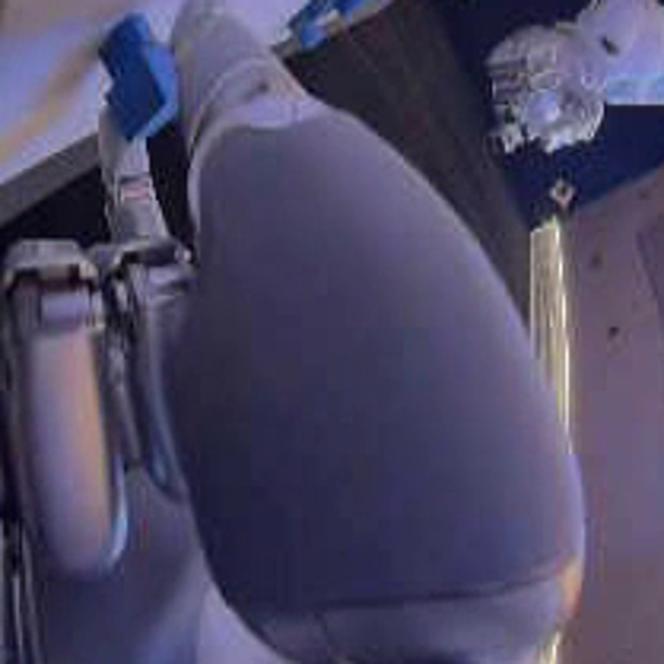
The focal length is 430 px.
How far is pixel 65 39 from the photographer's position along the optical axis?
0.080 m

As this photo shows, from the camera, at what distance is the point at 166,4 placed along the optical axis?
0.103 meters

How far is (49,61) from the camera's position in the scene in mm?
83

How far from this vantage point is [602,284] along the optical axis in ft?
7.270

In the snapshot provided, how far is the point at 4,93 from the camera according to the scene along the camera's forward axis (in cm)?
7.9

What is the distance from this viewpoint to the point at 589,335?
2.122 m

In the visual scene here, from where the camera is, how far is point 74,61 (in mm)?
94
